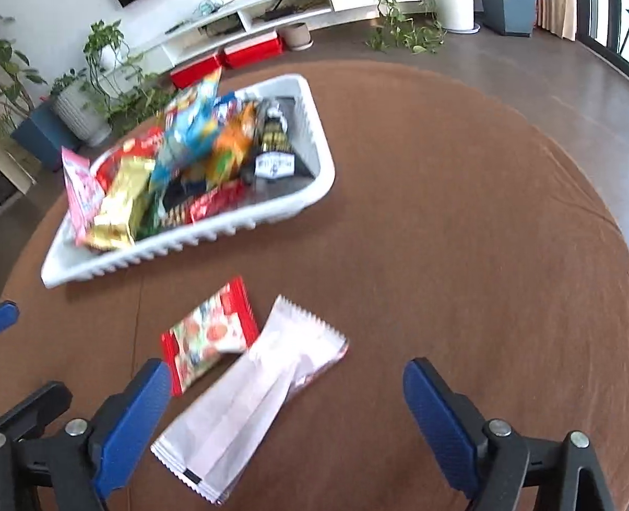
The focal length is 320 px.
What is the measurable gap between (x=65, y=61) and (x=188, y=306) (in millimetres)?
2529

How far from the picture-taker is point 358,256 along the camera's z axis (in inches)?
7.32

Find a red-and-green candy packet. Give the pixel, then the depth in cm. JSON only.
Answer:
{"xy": [209, 337], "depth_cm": 16.4}

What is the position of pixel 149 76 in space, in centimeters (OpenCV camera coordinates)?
(-99.5, -114.1, 157.5)

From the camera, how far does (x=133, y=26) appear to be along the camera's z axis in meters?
1.472

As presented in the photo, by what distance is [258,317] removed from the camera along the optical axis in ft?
0.587

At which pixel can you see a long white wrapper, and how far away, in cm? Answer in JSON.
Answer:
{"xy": [253, 397], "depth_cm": 13.9}

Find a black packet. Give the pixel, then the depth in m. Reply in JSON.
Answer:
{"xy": [274, 141], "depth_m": 0.209}

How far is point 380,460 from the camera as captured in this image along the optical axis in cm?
12.0

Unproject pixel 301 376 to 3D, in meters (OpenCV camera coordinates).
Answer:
(-0.006, 0.057, 0.145)

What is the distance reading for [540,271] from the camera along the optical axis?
150 millimetres

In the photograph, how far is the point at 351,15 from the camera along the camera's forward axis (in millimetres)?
1641

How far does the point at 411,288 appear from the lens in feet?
0.545

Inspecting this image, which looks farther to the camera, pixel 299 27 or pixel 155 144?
pixel 299 27

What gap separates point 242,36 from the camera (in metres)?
1.522

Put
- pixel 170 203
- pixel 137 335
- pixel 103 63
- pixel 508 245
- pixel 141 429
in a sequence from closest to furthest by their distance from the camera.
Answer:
pixel 141 429
pixel 508 245
pixel 137 335
pixel 170 203
pixel 103 63

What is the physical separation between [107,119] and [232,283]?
2.390 m

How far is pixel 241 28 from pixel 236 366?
6.882 feet

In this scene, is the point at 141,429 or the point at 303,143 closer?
the point at 141,429

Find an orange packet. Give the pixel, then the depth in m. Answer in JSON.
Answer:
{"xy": [232, 141], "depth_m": 0.220}

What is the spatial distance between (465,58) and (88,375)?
1.792m
